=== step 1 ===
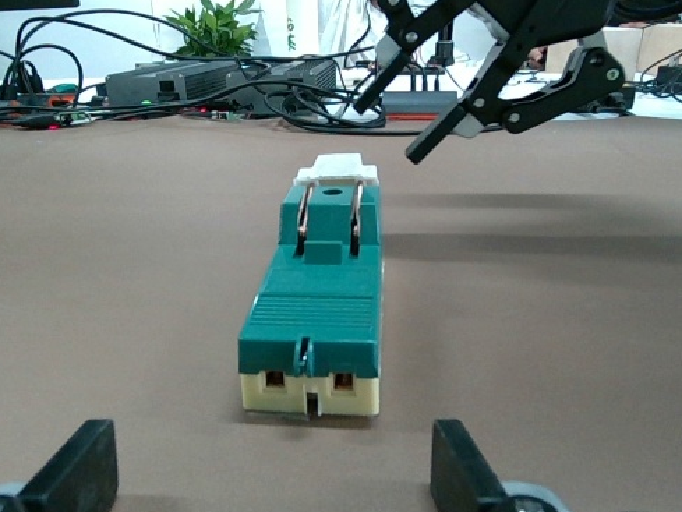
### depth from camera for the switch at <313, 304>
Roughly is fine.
About 18 centimetres

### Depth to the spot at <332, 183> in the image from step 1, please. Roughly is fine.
About 25 centimetres

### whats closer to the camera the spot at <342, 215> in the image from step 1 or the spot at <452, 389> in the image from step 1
The spot at <452, 389> in the image from step 1

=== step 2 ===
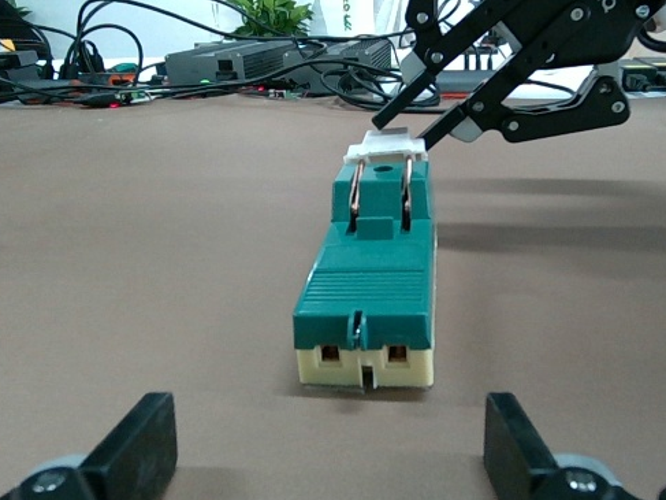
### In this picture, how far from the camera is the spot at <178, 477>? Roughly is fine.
About 15 centimetres

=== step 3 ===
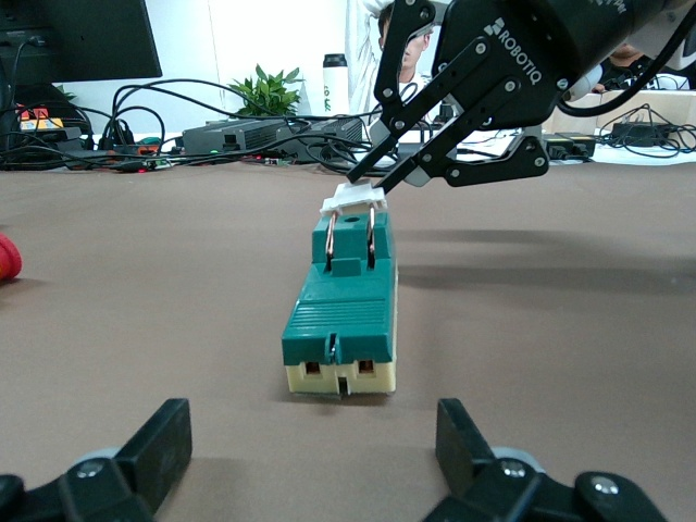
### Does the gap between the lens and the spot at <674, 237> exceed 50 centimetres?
Nope

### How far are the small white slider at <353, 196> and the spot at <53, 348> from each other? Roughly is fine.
About 18 centimetres

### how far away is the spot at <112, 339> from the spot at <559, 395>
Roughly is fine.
About 22 centimetres

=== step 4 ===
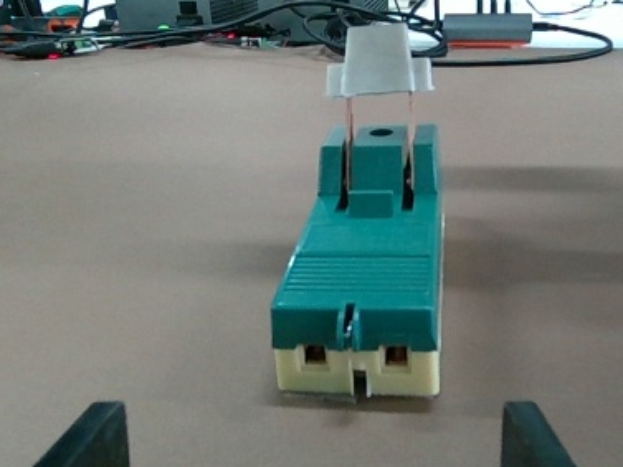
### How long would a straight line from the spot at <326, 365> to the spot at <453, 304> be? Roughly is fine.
About 6 centimetres

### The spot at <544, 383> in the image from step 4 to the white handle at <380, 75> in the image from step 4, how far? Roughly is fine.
About 10 centimetres

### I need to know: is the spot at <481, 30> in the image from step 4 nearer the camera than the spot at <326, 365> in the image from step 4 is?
Nope

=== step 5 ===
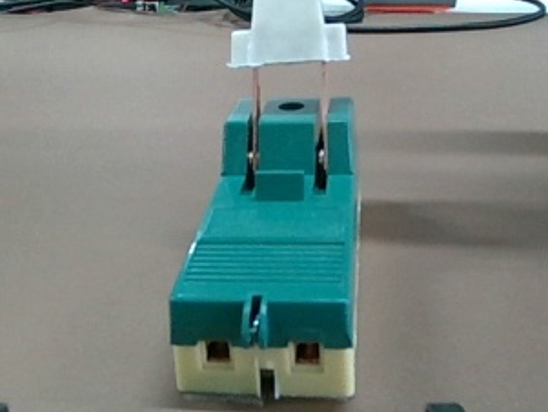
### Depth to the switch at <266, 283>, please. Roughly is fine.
About 17 centimetres

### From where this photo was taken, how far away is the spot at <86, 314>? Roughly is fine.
About 21 centimetres

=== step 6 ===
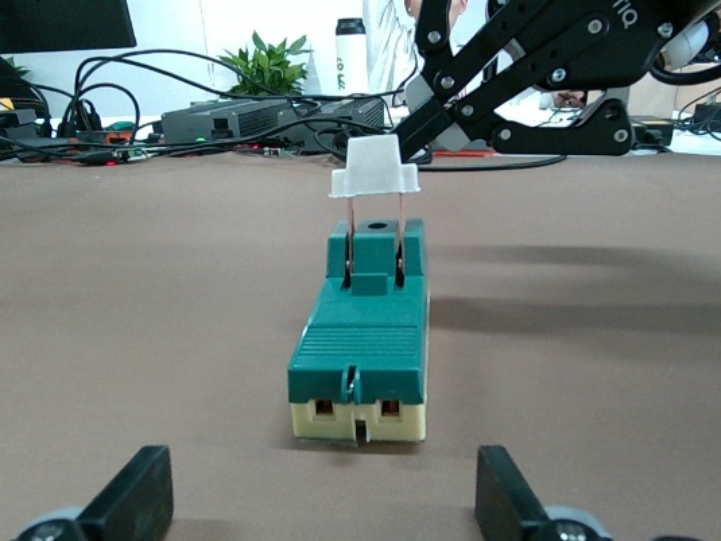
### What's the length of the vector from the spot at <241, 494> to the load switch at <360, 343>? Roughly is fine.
About 6 centimetres

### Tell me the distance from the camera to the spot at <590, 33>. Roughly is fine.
About 22 centimetres

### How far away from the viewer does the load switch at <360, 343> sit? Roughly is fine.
About 18 centimetres

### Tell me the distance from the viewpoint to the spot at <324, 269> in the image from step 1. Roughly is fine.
About 21 centimetres

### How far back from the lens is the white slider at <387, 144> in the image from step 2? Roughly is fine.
About 25 centimetres

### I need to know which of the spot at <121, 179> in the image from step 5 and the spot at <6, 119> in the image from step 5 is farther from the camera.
The spot at <6, 119> in the image from step 5

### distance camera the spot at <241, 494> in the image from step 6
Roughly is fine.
About 15 centimetres

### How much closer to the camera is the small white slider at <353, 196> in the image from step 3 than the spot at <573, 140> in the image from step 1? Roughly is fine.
28 centimetres

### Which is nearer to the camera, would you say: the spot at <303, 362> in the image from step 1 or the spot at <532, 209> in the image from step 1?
The spot at <303, 362> in the image from step 1

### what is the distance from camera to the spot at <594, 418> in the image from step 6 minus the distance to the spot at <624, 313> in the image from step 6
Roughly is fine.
About -7 centimetres

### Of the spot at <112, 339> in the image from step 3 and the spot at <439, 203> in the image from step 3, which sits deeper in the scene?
The spot at <439, 203> in the image from step 3

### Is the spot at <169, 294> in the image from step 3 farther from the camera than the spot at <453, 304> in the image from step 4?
Yep

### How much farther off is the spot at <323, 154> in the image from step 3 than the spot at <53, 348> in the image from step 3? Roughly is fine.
About 46 centimetres

